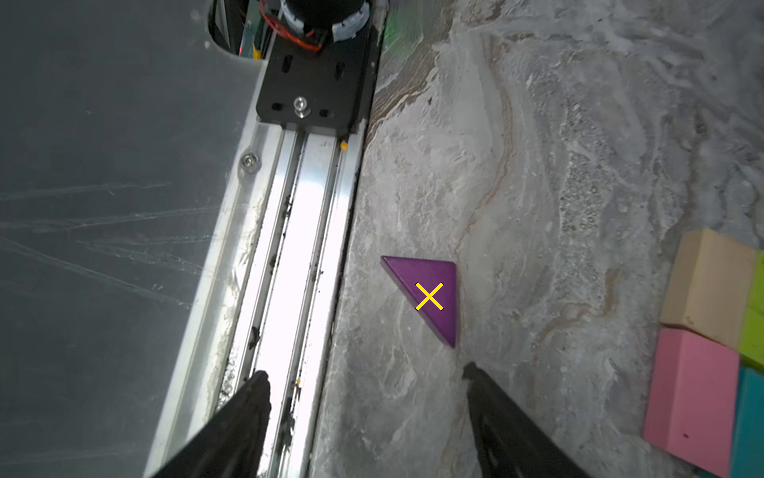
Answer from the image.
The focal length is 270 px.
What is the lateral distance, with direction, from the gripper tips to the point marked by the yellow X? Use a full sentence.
Compared with the fingertips, the point marked by the yellow X sits off to the side by 3.1 cm to the right.
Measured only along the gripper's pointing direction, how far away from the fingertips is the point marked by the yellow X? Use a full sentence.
The forward distance from the fingertips along the gripper's axis to the point marked by the yellow X is 5.3 cm.
